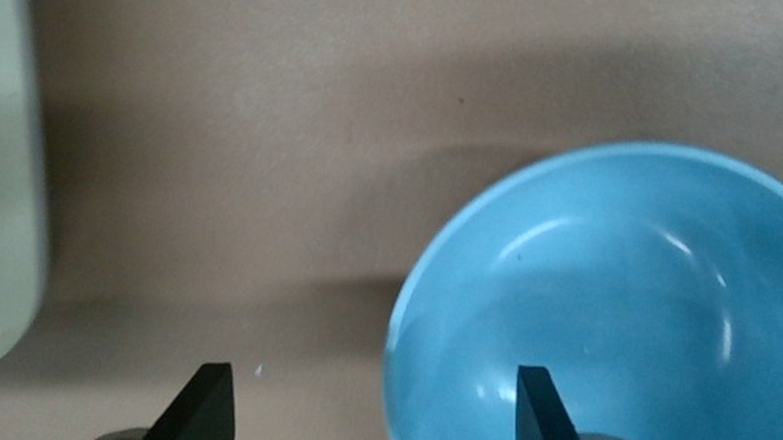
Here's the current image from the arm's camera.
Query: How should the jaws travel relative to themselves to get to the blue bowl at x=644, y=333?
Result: Right: 8.9 centimetres; up: 0.7 centimetres; forward: 4.4 centimetres.
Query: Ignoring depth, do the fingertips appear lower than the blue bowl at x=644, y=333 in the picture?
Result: Yes.
